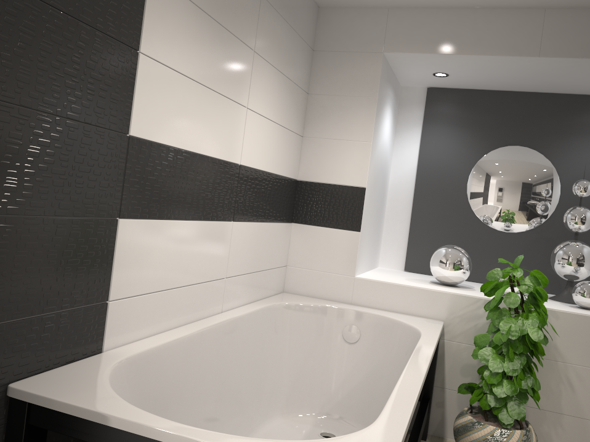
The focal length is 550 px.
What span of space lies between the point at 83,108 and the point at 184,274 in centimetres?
90

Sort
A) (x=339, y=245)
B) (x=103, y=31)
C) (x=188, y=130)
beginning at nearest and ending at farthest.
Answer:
(x=103, y=31)
(x=188, y=130)
(x=339, y=245)

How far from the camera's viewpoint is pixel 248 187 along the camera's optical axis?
2.79 metres

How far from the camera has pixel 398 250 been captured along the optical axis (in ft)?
13.6

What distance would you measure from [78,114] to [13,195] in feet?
1.04

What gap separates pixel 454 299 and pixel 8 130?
8.40ft

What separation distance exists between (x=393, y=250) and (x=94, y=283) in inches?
109

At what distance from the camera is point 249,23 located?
2.56m

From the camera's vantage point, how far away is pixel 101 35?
1.62 m

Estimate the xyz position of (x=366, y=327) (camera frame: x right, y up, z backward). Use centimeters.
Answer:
(42, -62, -319)

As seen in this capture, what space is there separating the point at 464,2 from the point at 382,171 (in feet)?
4.01

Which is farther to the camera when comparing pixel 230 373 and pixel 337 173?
pixel 337 173

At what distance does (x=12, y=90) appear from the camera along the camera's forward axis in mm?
1351

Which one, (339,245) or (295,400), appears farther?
(339,245)

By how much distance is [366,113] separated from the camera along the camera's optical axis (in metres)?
3.37

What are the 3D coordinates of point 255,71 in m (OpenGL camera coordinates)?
(-0.19, 0.75, -2.69)

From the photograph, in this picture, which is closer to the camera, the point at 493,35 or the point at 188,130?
the point at 188,130

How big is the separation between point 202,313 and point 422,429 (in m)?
1.27

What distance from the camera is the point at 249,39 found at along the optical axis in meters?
2.57

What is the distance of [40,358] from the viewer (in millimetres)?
1567

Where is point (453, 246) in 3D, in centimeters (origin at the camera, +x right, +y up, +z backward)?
(102, -16, -350)

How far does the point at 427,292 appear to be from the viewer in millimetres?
3244

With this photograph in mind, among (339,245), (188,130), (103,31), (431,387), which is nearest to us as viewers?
(103,31)
